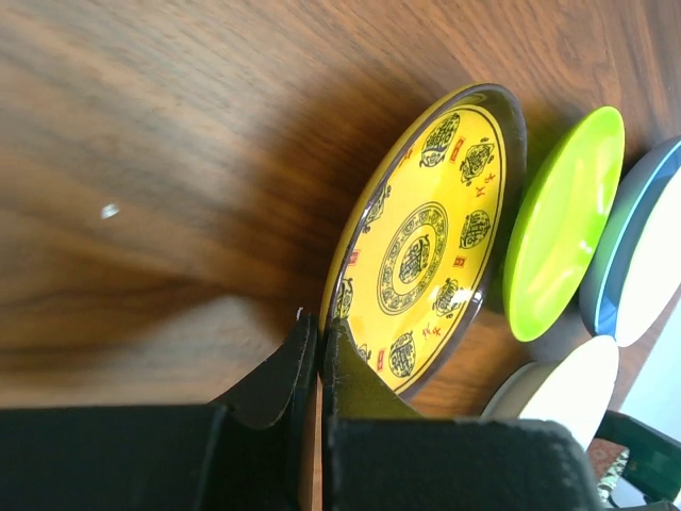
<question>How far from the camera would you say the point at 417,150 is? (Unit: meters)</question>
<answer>0.161</answer>
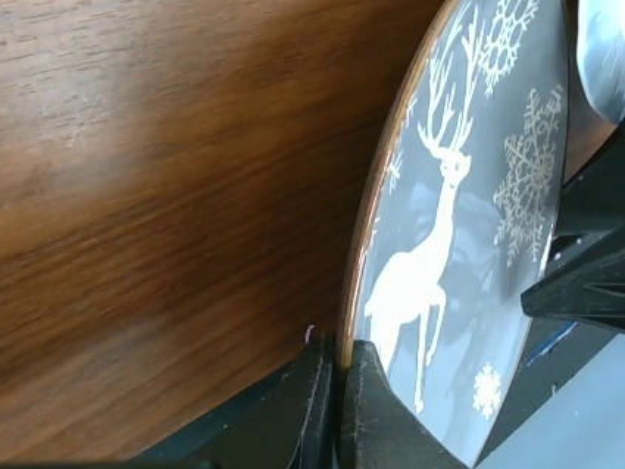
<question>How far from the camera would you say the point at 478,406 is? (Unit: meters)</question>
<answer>0.262</answer>
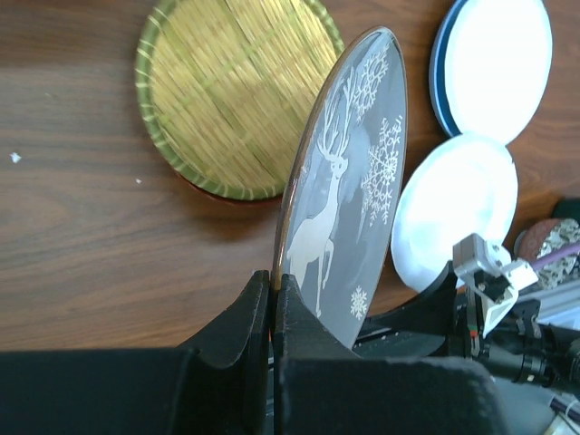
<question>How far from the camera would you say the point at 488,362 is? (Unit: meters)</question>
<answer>0.307</answer>
